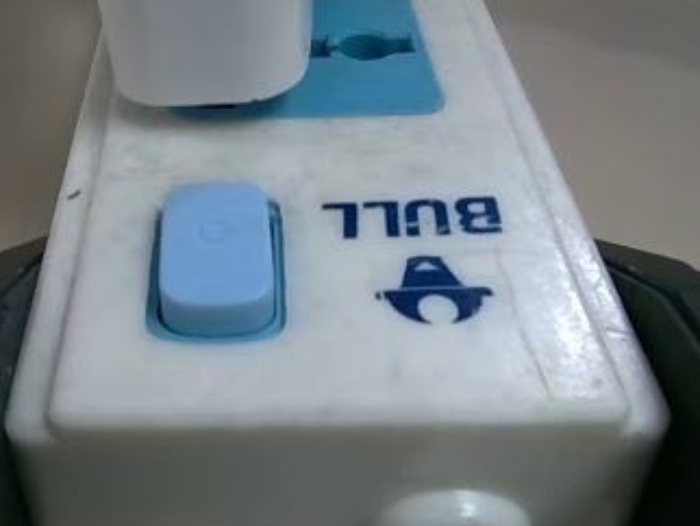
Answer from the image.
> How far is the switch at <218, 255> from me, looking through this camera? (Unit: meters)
0.078 meters
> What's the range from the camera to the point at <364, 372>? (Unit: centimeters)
7.5 centimeters
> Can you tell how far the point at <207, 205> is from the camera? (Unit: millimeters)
82 millimeters
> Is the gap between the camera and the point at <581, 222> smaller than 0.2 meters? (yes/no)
Yes
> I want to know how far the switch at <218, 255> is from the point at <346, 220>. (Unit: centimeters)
1.5 centimeters
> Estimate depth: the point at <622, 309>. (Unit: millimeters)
83 millimeters
